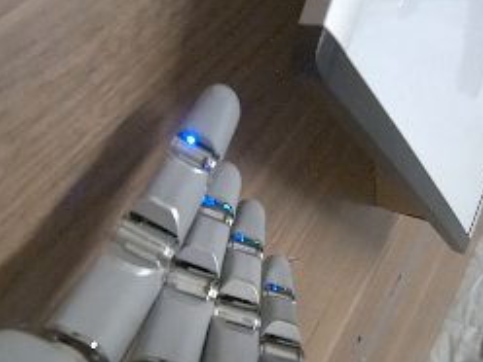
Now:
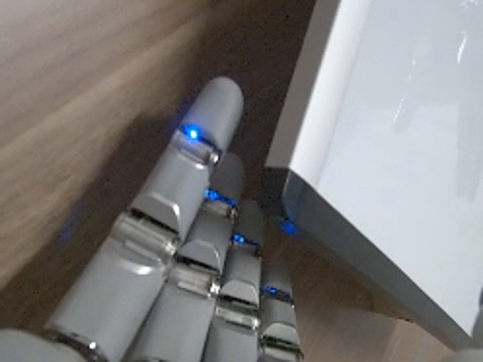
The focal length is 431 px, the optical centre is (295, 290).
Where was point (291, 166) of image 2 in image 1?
[325, 24]
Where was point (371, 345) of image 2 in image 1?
[370, 238]
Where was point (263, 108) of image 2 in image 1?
out of view
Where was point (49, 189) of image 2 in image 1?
[86, 38]
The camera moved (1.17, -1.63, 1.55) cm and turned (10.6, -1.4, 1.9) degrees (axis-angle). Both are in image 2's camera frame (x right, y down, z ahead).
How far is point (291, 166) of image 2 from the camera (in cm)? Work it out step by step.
Same point in image 1: (325, 24)
Lens distortion: small, but non-square pixels can throw off triangulation
Depth by eye ≈ 12.3 cm
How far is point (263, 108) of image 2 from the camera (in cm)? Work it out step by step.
Same point in image 1: out of view, so can't triangulate
Depth by eye ≈ 21.0 cm
